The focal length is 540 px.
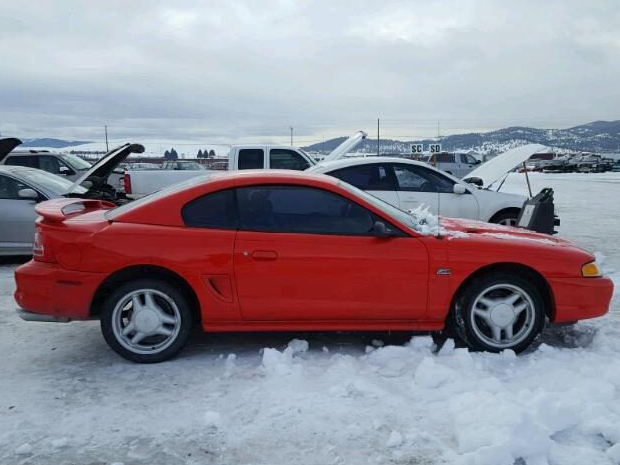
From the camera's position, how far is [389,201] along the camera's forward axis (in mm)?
7890

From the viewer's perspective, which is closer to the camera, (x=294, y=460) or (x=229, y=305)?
(x=294, y=460)

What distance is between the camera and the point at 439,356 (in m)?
4.01

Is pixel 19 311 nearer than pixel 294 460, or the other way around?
pixel 294 460

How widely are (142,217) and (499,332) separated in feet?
9.39

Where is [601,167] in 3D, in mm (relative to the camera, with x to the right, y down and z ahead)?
(25295, -5675, 47372)

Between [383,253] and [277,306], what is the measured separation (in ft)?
2.89

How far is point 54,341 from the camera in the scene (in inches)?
182

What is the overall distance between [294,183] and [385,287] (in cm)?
107

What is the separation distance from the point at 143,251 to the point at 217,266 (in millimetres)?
547

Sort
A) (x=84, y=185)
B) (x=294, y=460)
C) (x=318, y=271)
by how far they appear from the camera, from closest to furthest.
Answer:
(x=294, y=460) → (x=318, y=271) → (x=84, y=185)

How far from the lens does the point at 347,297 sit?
4030 mm

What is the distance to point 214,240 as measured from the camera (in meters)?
4.00

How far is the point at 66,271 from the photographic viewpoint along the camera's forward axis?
3.99 metres

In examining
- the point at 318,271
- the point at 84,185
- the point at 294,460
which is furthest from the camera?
the point at 84,185

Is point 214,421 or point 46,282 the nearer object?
point 214,421

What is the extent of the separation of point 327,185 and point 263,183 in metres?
0.50

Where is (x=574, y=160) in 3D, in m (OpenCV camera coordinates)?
(26.36, -7.21, 54.38)

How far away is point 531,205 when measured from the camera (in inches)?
284

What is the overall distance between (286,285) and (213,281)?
536 mm

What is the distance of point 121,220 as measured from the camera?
13.6ft

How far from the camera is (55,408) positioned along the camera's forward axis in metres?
3.40

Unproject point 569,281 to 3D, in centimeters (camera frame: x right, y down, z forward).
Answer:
(198, 38, 417)
